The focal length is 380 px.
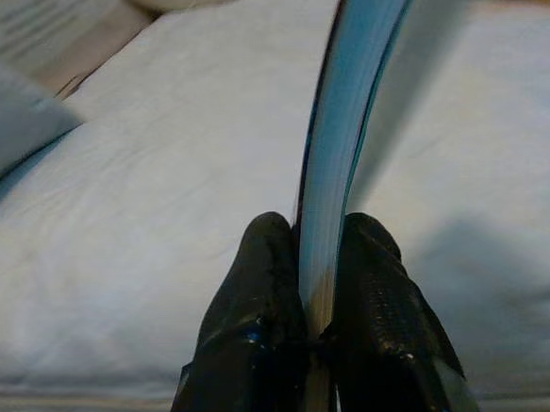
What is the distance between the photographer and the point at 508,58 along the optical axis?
48.7 cm

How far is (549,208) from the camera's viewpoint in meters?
0.310

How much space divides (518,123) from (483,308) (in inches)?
8.99

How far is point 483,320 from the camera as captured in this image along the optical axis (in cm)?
27.6

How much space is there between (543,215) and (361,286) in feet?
1.045

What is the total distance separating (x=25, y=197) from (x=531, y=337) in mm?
601

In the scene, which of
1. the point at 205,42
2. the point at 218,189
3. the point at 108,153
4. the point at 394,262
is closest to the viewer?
the point at 394,262

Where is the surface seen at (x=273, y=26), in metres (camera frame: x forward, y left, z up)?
(0.862, 0.004, 0.409)

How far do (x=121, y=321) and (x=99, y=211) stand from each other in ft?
0.531

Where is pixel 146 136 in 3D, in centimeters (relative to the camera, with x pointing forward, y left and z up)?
(59.0, 19.9, 10.8)

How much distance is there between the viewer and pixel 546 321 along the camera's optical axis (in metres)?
0.267

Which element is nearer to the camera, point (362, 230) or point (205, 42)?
point (362, 230)

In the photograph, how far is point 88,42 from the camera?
95.7 cm

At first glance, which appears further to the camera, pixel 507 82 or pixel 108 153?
pixel 108 153

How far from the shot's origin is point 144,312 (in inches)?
13.84

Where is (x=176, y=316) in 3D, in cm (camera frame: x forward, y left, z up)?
(34.1, 8.7, -9.8)

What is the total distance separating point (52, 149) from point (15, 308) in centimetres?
32.3

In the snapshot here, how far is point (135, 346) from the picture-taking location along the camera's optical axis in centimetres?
34.4

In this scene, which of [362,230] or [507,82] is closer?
[362,230]

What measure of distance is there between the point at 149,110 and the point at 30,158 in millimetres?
201

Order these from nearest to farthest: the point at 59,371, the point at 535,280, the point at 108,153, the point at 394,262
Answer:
the point at 394,262, the point at 535,280, the point at 59,371, the point at 108,153

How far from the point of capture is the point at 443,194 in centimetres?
35.3

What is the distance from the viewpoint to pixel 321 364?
0.068 metres
